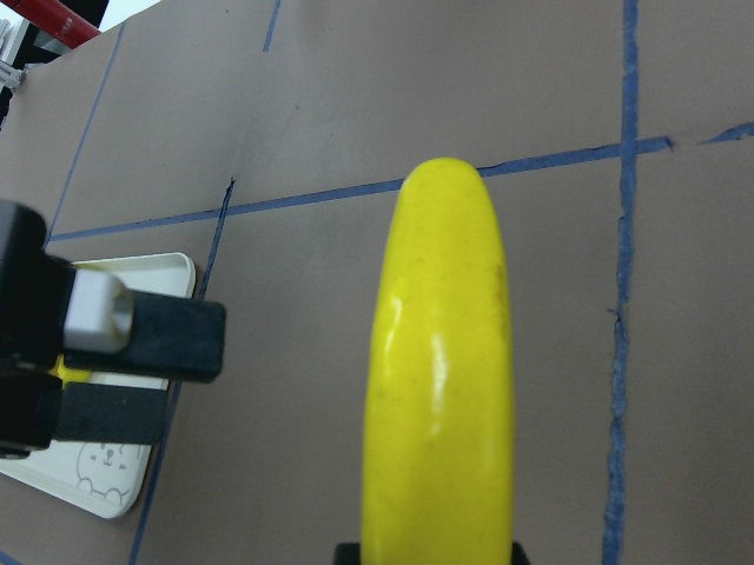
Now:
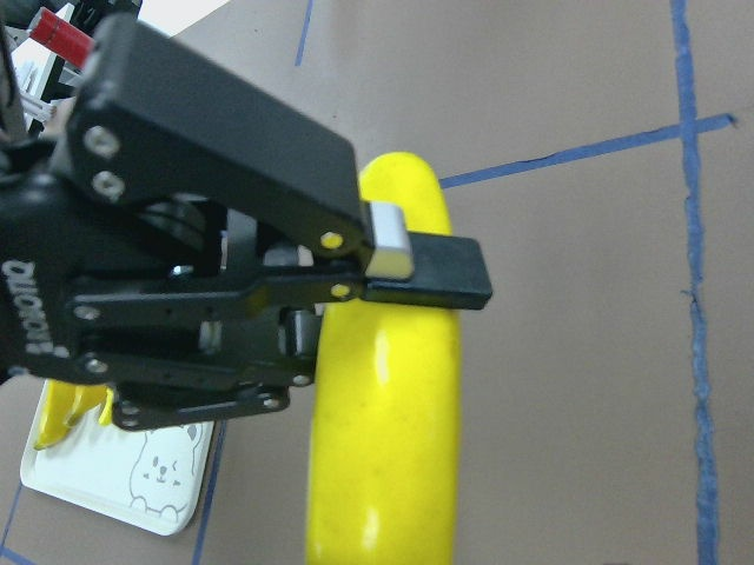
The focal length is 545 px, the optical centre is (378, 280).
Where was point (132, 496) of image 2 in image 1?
[79, 477]
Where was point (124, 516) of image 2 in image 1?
[70, 497]
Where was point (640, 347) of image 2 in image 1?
[565, 362]
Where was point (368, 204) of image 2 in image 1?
moved
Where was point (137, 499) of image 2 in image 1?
[83, 481]
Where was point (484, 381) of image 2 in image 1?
hidden
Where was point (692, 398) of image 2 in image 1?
[609, 414]
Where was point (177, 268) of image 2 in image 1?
moved
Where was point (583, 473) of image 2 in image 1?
hidden
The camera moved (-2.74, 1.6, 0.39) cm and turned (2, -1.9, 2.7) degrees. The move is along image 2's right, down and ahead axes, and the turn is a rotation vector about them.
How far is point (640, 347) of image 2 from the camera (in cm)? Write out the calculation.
Same point in image 1: (565, 362)
Lens distortion: small
Without the rotation = (565, 362) rotated by (-2, 1.9, -2.7) degrees = (591, 373)
Disparity in x = 591 − 640 = -49 px
Pixels from centre = 591 − 378 = 213 px
Depth = (focal length × move right − pixels from centre × move ahead) ÷ disparity = (545 × (-2.74) − 213 × 0.39) ÷ (-49) = (-1493.3 − 83.07) ÷ (-49) = -1576.37 ÷ (-49) = 32.2 cm
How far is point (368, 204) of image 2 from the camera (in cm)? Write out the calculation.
Same point in image 1: it moved, so can't triangulate
Estimated depth ≈ 13.8 cm
